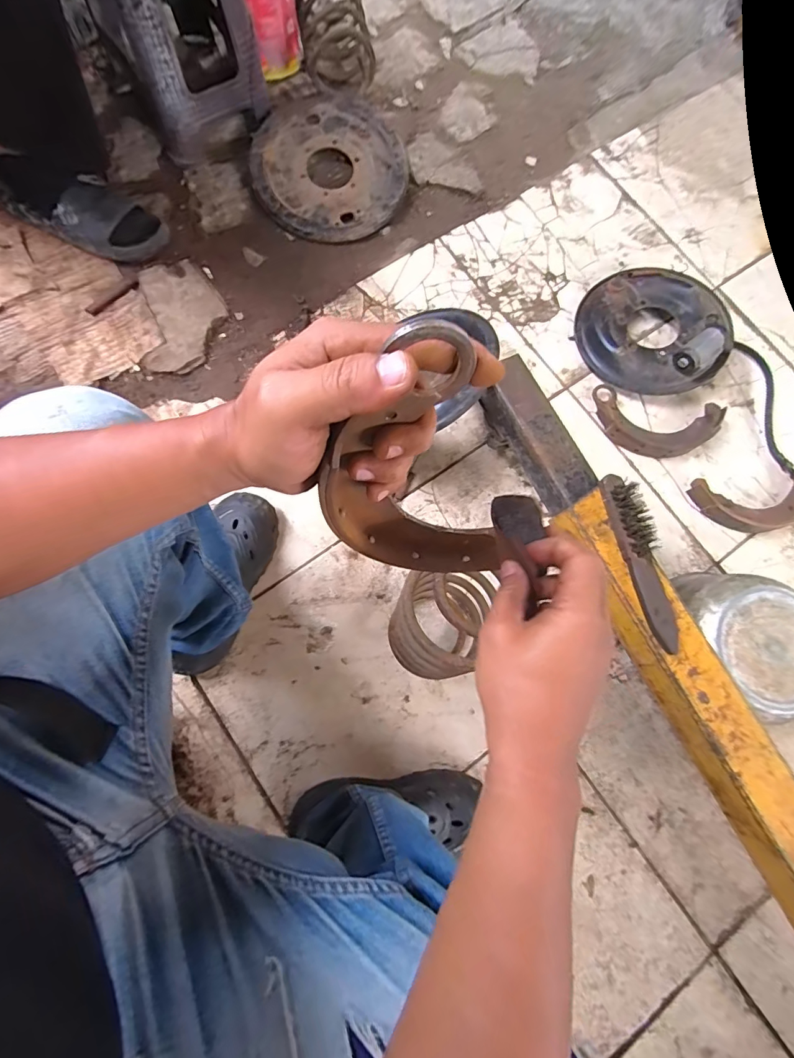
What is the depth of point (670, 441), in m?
0.783
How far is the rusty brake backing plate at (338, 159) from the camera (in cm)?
87.8
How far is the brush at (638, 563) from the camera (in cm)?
56.5
